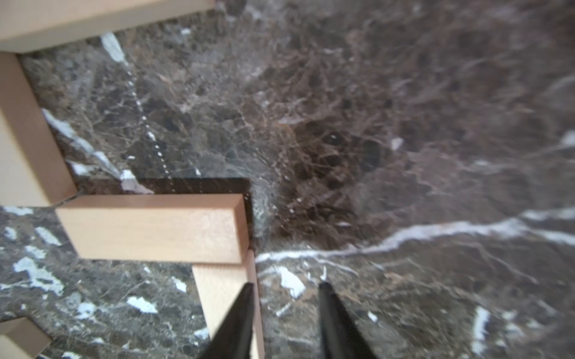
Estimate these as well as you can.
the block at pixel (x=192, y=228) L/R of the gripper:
left
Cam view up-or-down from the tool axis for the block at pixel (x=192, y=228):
up
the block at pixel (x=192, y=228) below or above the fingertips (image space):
above
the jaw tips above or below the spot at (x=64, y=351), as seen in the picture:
above
